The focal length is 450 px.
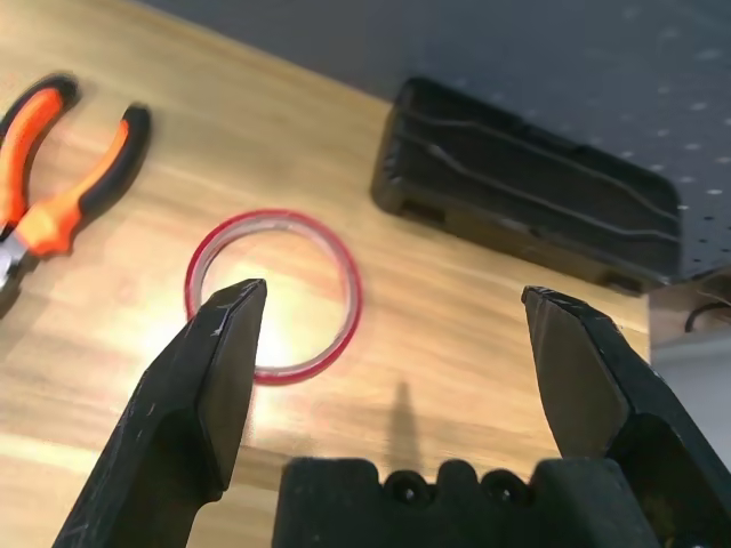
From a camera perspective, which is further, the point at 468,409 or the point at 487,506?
the point at 468,409

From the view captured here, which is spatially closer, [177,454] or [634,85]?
[177,454]

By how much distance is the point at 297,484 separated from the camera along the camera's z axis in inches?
2.41

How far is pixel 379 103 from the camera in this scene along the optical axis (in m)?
0.302

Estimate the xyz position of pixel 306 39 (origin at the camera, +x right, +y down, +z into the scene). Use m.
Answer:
(-0.031, -0.136, 0.265)

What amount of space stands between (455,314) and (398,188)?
0.082 metres

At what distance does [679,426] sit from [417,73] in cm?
24.6

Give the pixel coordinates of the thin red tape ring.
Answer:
(275,292)

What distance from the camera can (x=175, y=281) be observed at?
23.4cm

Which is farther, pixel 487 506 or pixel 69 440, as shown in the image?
pixel 69 440

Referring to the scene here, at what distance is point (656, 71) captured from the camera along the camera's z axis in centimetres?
24.3

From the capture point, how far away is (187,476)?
82 millimetres

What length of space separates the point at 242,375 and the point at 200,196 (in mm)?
174

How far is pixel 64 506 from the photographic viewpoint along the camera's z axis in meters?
0.188

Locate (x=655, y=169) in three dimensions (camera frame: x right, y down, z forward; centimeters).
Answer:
(20.2, -6.9, 30.9)

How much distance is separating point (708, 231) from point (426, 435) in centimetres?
29.6

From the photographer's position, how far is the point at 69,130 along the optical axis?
9.72 inches

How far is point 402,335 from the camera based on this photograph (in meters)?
0.257
